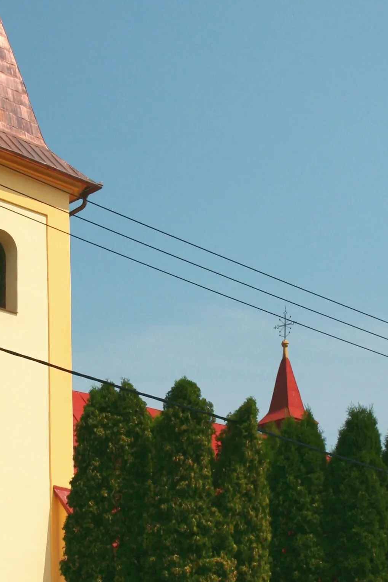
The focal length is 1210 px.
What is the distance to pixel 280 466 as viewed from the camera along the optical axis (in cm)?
1867

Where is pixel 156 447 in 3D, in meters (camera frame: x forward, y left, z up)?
(16.72, 0.52, -2.17)

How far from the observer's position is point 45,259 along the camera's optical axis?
20500 mm

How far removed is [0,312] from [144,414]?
353 cm

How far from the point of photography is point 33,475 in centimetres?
1902

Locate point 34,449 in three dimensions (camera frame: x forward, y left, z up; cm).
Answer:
(1920, 256, -254)

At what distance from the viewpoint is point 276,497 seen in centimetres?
1847

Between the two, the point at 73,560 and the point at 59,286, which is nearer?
the point at 73,560

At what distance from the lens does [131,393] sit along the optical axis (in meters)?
17.2

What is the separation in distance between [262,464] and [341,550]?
2.03 metres

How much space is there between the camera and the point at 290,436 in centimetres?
1900

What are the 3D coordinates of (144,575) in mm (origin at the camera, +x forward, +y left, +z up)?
(16210, 672, -3847)

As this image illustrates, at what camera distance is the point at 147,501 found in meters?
16.4

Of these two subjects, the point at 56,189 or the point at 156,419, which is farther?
the point at 56,189

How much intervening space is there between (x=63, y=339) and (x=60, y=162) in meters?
3.17

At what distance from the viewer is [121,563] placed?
16.4m

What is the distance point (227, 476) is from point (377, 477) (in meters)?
3.04

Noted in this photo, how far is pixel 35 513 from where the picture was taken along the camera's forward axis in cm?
1884

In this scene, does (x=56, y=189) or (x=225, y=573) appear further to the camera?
(x=56, y=189)

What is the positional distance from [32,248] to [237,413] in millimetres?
5172

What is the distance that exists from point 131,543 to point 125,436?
150 cm
